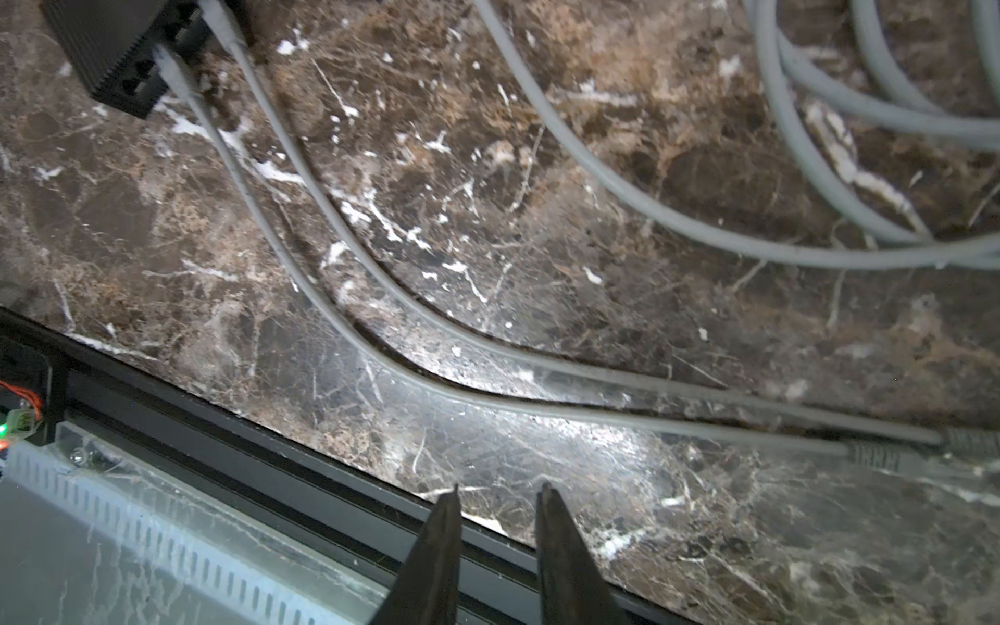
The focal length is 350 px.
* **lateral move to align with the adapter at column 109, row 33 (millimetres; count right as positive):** -221
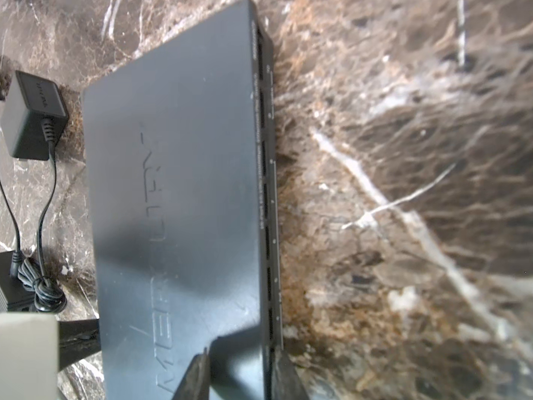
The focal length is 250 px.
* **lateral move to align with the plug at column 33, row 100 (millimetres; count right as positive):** -141
